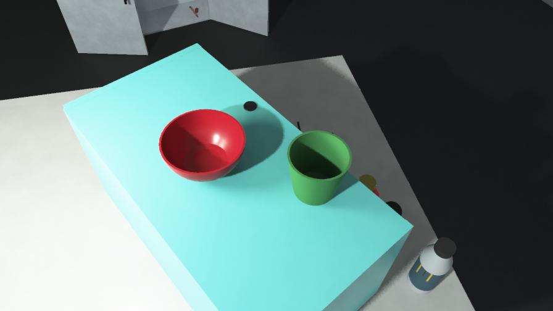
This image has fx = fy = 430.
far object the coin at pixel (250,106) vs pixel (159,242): the coin at pixel (250,106)
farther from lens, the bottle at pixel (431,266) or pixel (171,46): pixel (171,46)
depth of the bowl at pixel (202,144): 633 millimetres
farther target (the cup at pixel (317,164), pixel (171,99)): pixel (171,99)
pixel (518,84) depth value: 2144 millimetres
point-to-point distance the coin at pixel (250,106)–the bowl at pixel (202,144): 108 millimetres
